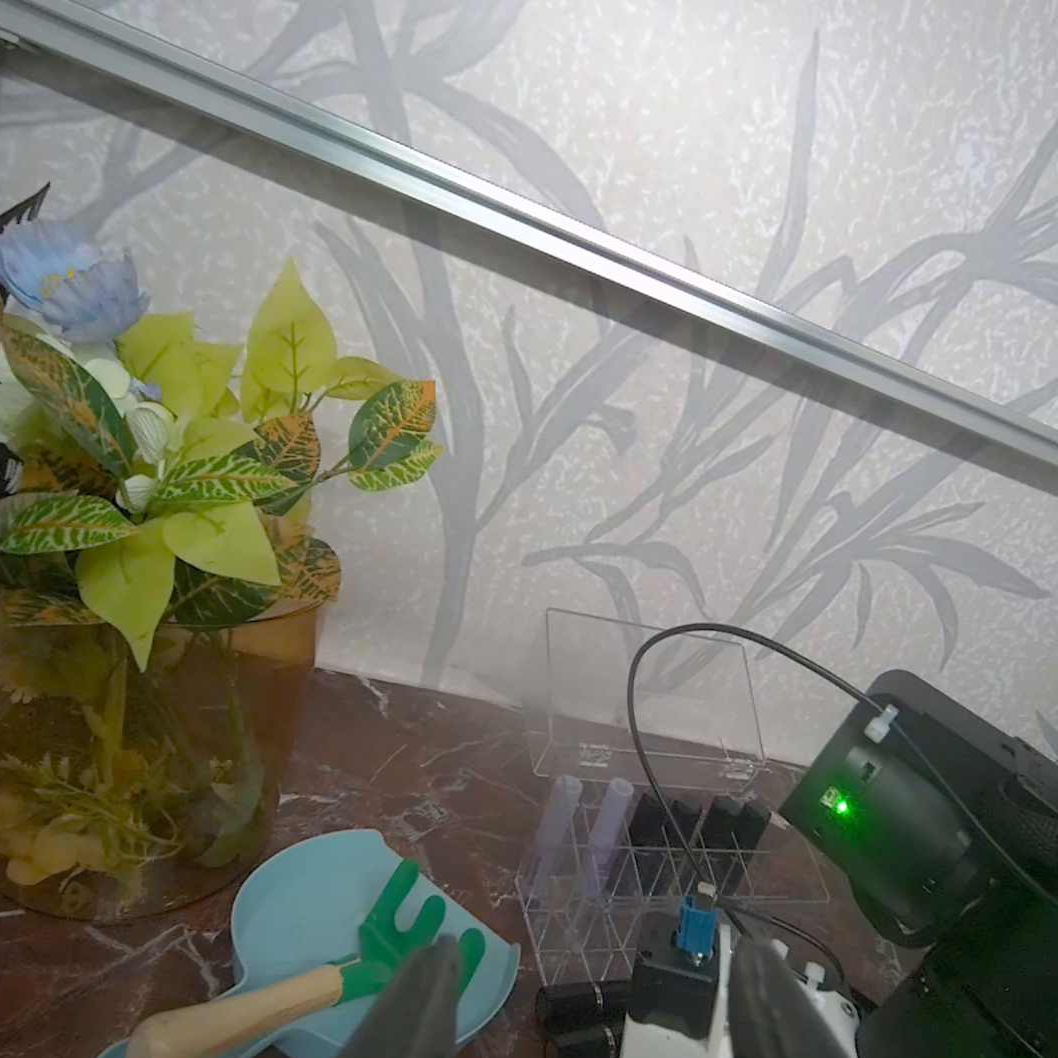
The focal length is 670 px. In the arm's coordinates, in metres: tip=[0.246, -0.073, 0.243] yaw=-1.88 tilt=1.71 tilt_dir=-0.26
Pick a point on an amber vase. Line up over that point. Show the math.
Amber vase: pixel (130, 764)
Spot straight below the gripper: below the image
Error right in the image ≈ -0.180 m
Error up in the image ≈ 0.214 m
Image right, in the arm's axes = (cos(yaw), sin(yaw)) = (cos(-1.88), sin(-1.88)) = (-0.304, -0.953)
Image up, in the arm's axes = (-sin(yaw), cos(yaw)) = (0.953, -0.304)
Move = error right × image right + error up × image up = -0.180 × (-0.304, -0.953) + 0.214 × (0.953, -0.304) = (0.259, 0.106) m
New position = tip + move = (0.246, -0.073) + (0.259, 0.106) = (0.505, 0.033) m
Length of the move = √(0.259² + 0.106²) = 0.280 m
Lined up before the move (within 0.02 m)? 0.280 ≥ 0.02, so no
